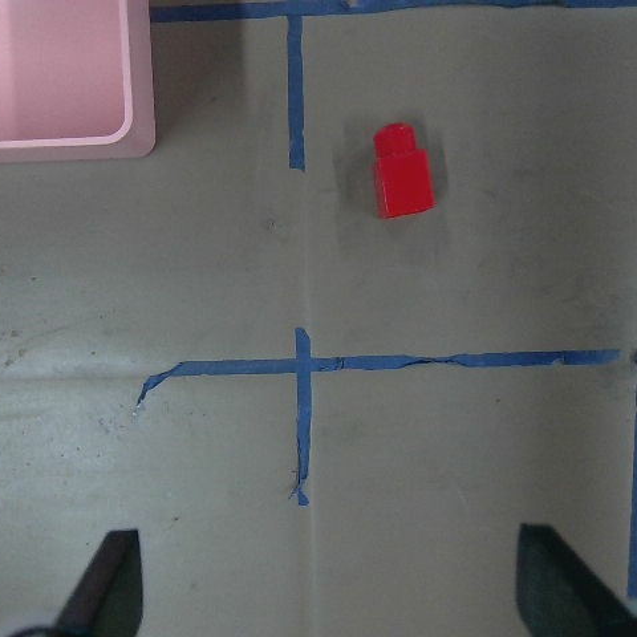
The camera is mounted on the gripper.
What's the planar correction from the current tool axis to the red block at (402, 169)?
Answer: right by 6.4 cm / up by 13.1 cm
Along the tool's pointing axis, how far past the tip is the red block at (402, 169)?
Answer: about 24.0 cm
